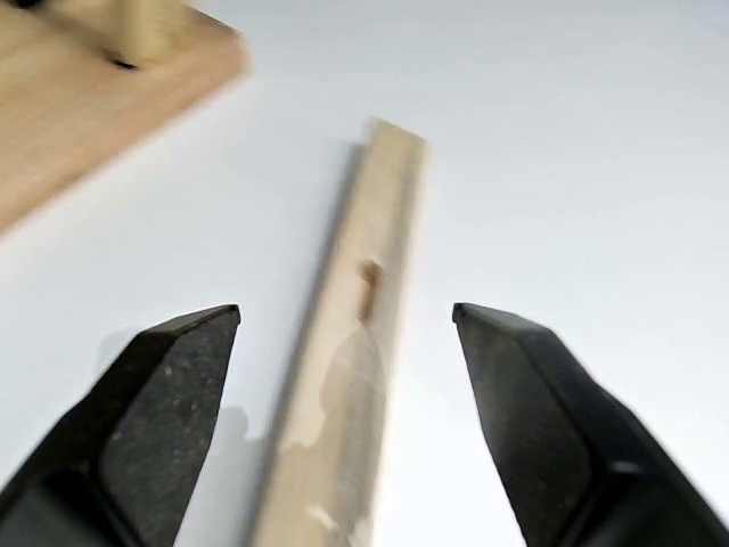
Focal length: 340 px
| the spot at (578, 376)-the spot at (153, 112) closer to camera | spot at (578, 376) |
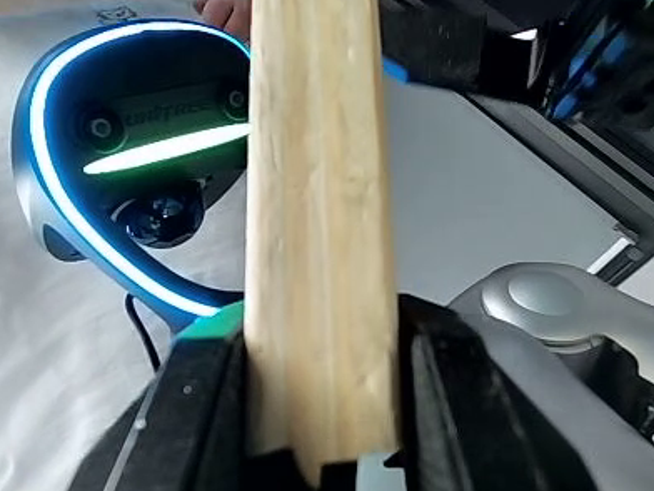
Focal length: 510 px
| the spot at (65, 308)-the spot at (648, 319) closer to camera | spot at (648, 319) |
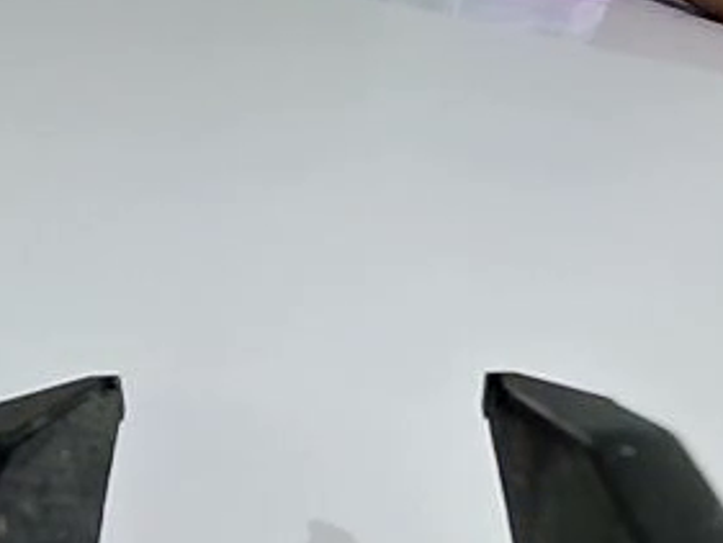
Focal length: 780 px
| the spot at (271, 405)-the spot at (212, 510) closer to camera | spot at (212, 510) |
